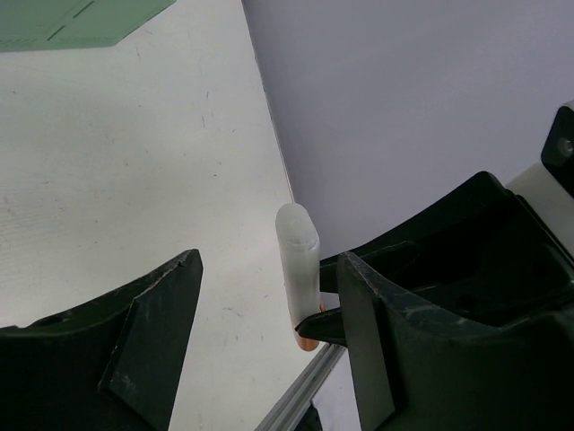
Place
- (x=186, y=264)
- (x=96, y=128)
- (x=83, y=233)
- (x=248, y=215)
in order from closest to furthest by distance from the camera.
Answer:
(x=186, y=264), (x=83, y=233), (x=96, y=128), (x=248, y=215)

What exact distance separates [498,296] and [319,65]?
56.1 cm

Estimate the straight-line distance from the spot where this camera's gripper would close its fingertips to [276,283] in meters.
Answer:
0.36

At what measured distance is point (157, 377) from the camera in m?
0.10

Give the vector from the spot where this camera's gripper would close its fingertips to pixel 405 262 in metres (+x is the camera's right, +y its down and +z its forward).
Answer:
(0.074, 0.007, 0.042)

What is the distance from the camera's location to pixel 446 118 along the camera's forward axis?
1.808 feet

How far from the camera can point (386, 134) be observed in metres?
0.59

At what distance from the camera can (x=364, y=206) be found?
626mm

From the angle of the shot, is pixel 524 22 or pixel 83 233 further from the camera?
pixel 524 22

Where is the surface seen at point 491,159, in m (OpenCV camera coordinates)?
(0.322, -0.091, 0.533)

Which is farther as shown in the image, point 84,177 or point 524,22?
point 524,22

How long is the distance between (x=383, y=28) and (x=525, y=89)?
0.764 ft

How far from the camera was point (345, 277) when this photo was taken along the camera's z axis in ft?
0.43

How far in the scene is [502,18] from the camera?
501mm

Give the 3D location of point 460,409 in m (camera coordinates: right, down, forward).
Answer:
(0.028, 0.029, 0.053)

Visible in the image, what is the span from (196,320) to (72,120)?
216 millimetres

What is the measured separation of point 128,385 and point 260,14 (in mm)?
715

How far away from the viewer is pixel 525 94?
50.3 cm

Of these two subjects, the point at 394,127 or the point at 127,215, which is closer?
the point at 127,215

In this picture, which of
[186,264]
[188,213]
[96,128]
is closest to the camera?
[186,264]

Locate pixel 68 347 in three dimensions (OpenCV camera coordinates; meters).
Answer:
(-0.037, 0.023, 0.061)

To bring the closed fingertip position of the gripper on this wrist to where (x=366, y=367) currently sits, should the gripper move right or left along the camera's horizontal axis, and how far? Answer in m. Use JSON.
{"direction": "right", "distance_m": 0.030}

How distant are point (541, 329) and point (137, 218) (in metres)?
0.33

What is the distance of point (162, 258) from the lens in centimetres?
33.9

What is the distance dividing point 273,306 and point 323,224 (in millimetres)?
226

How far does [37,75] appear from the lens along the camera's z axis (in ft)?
0.89

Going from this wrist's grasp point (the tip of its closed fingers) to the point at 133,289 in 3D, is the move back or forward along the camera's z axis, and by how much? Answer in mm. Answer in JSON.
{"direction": "back", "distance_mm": 50}
